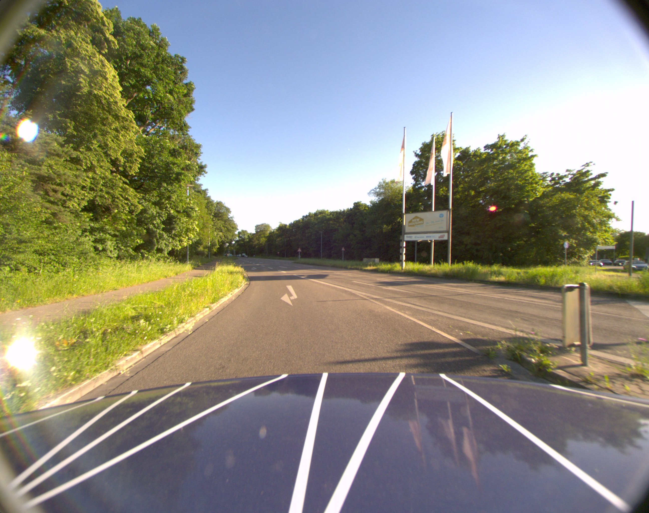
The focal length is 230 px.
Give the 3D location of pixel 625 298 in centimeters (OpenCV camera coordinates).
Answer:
(980, 130, 745)

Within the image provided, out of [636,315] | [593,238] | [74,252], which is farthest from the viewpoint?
[593,238]

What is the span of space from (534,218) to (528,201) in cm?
218

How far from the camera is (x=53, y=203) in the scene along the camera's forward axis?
12618 mm

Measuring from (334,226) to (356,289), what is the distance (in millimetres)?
61783

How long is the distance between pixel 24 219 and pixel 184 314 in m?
7.54

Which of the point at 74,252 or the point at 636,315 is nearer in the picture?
the point at 636,315

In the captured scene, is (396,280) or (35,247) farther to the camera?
(396,280)

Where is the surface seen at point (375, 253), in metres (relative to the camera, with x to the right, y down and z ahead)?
(9.99, -1.11, 46.08)

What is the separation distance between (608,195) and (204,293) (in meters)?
45.6

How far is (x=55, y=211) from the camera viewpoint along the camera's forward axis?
1060 cm

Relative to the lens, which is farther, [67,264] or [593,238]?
[593,238]

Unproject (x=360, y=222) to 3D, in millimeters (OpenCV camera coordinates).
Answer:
(8556, -9096, 56043)

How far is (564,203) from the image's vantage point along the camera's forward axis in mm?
25491

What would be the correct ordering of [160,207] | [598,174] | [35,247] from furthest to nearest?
1. [598,174]
2. [160,207]
3. [35,247]

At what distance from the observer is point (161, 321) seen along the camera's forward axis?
4687mm

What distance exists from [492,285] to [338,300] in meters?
8.13

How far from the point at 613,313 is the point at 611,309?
497 mm

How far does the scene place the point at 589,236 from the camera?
2502 centimetres

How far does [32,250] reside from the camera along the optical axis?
7.09 metres

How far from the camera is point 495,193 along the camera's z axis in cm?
2864

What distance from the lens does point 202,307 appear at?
6610 mm

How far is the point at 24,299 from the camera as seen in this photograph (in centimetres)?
670
